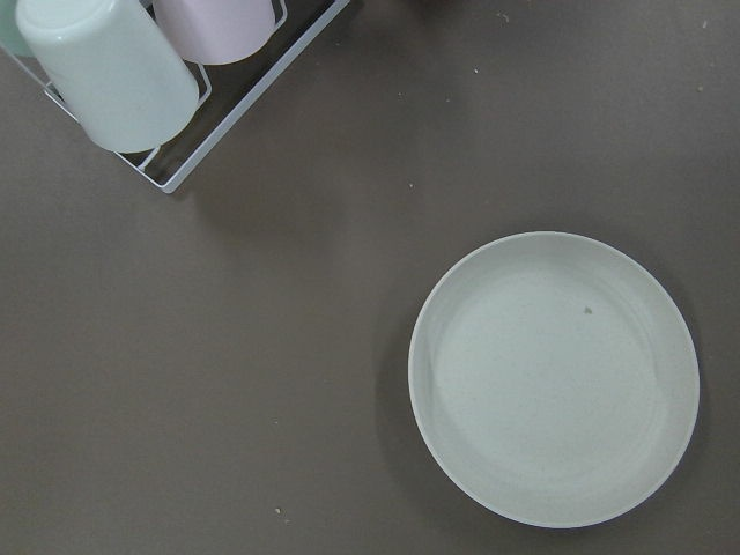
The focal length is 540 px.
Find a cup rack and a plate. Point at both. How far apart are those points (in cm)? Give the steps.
Cup rack: pixel (232, 87), depth ≈ 42.9 cm
Plate: pixel (553, 369), depth ≈ 38.9 cm
Gap in the image plane ≈ 32.6 cm
Depth gap = 42.9 - 38.9 = 4.0 cm
Distance = √(gap in the image plane² + depth gap²) = √(32.6² + 4.0²) = 32.8 cm
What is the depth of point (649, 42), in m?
0.439
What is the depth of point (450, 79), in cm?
43.3
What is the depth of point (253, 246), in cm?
40.9
